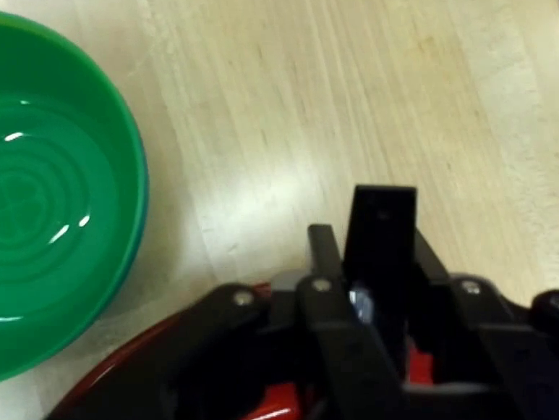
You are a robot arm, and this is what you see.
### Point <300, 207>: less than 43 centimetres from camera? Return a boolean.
true

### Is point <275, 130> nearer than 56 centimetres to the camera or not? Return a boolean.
true

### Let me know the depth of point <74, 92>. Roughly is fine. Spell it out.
nineteen centimetres

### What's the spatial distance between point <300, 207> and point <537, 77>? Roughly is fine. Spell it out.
twelve centimetres

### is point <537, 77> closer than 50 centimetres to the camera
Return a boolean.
true

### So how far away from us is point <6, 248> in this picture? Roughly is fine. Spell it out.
twenty-one centimetres

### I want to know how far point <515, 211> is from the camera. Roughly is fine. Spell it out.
twenty-three centimetres

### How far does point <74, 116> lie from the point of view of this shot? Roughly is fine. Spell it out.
twenty-one centimetres

